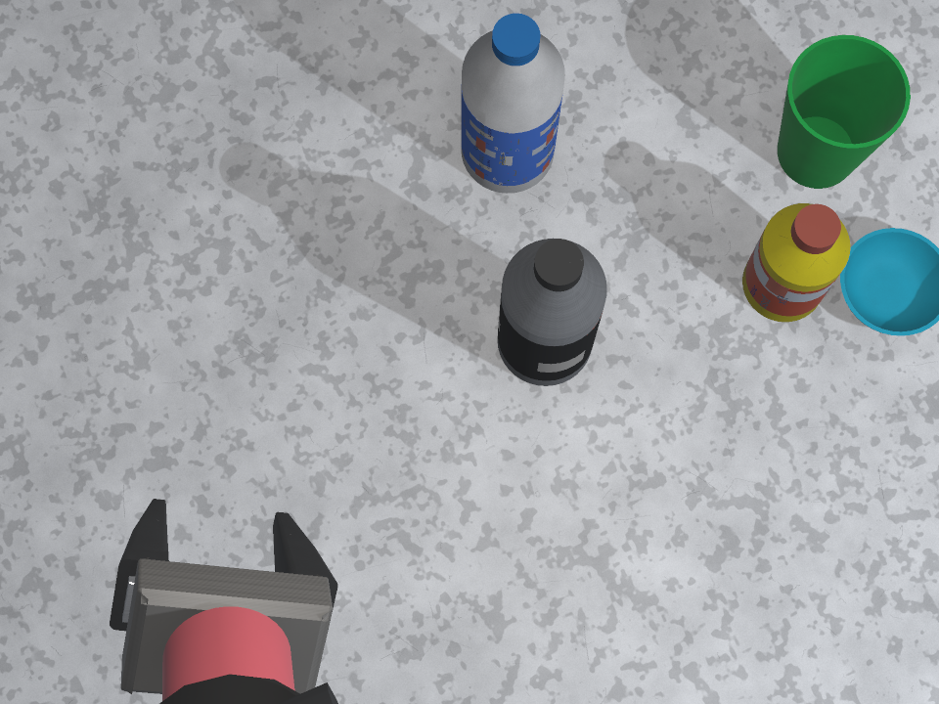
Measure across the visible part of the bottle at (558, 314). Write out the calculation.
True size ≈ 6.4 cm
Opposite edges: (501, 300), (599, 324)
Apparent size = √((599 - 501)² + (324 - 300)²) = 101 px
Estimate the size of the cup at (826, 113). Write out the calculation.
True size ≈ 11.3 cm
Opposite edges: (779, 161), (888, 52)
Apparent size = √((888 - 779)² + (161 - 52)²) = 154 px
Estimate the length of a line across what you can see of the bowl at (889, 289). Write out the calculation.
True size ≈ 7.5 cm
Opposite edges: (889, 228), (889, 333)
Apparent size = 333 - 228 = 105 px
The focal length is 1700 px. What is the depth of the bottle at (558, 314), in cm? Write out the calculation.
Distance from the camera = focal length × true size / apparent size = 1700 × 6.4 / 101 = 107.7 cm
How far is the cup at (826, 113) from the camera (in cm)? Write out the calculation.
Distance from the camera = focal length × true size / apparent size = 1700 × 11.3 / 154 = 124.7 cm
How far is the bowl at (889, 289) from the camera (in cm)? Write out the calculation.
Distance from the camera = focal length × true size / apparent size = 1700 × 7.5 / 105 = 121.4 cm
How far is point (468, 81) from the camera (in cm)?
110.8
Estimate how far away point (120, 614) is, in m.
0.783
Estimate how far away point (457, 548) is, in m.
1.164
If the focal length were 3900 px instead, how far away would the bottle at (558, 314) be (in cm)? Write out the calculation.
Distance from the camera = focal length × true size / apparent size = 3900 × 6.4 / 101 = 247.1 cm
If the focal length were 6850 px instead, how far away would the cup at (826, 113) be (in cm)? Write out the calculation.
Distance from the camera = focal length × true size / apparent size = 6850 × 11.3 / 154 = 502.6 cm
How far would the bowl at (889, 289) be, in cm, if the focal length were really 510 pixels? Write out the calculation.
Distance from the camera = focal length × true size / apparent size = 510 × 7.5 / 105 = 36.4 cm
